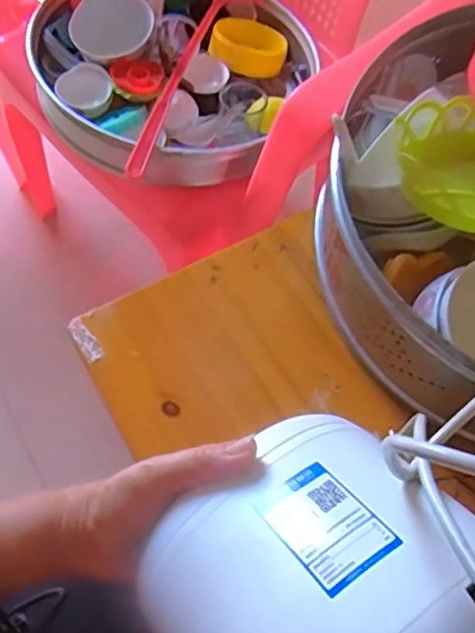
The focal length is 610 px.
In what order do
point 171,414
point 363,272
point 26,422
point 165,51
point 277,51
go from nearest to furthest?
point 363,272 < point 171,414 < point 165,51 < point 277,51 < point 26,422

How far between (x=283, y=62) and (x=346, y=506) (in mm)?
684

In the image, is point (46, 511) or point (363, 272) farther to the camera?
point (363, 272)

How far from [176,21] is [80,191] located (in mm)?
417

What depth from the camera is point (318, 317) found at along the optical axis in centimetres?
55.1

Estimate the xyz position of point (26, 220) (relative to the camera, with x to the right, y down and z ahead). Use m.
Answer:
(-0.420, -0.191, 1.202)

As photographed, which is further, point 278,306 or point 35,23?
point 35,23

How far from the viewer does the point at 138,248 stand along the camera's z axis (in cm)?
112.1

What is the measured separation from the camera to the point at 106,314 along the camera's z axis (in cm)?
52.4

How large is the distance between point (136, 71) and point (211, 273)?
0.32 metres

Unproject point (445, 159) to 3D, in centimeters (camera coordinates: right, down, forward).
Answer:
(14.9, -11.2, 45.3)

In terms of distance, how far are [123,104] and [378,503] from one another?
59.8 cm

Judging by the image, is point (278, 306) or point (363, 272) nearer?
point (363, 272)

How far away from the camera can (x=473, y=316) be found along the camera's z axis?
1.503ft

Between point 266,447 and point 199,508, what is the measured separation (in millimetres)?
52

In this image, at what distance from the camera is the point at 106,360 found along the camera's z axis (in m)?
0.51

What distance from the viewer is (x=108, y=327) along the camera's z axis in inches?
20.42

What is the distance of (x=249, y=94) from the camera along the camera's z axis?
2.512 ft

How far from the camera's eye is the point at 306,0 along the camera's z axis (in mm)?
895

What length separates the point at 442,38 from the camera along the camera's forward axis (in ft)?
1.88

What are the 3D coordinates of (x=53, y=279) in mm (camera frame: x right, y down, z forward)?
(-345, -69, 1132)

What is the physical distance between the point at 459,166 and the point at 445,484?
9.74 inches

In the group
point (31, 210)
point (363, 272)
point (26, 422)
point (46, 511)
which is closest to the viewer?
point (46, 511)
